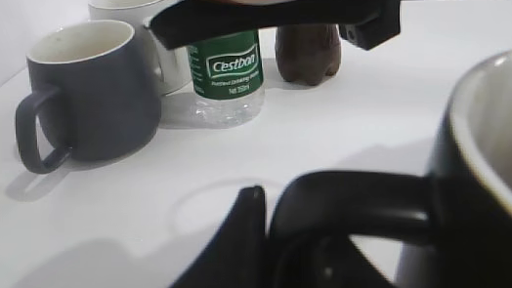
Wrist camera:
**When the dark grey mug @ (95, 101) is moved to the white mug @ (123, 2), is the motion up or down in the image?**
Up

**Given a maximum jaw aperture of 40 mm, is the dark grey mug @ (95, 101) narrow enough to be grasped between the jaws? (yes/no)**
No

**Without touching the camera, which way should the white mug @ (123, 2) be moved sideways so that it's centred horizontally in the frame?**
Right

